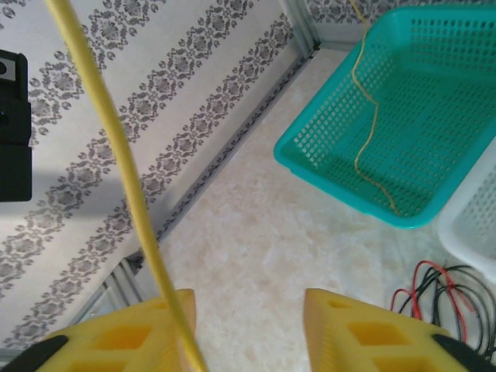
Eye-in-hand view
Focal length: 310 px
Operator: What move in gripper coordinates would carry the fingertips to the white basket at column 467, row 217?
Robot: 24.8 centimetres right / 10.4 centimetres down / 22.3 centimetres forward.
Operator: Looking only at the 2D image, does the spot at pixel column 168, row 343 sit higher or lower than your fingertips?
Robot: Lower.
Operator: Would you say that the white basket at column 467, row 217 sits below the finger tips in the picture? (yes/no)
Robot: No.
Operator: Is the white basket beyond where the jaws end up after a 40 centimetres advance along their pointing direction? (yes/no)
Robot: No.
